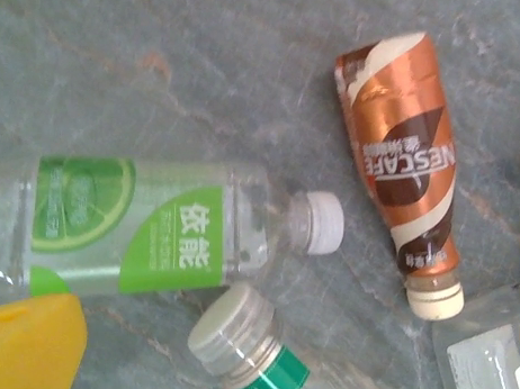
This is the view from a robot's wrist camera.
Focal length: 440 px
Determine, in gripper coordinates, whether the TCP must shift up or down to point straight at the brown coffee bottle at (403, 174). down
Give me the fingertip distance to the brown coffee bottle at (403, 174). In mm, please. 156
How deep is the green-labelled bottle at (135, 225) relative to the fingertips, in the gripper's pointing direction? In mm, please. 75
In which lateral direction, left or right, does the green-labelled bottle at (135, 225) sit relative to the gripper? left
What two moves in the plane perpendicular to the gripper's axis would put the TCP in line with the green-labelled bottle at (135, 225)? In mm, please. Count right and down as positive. (-66, 30)
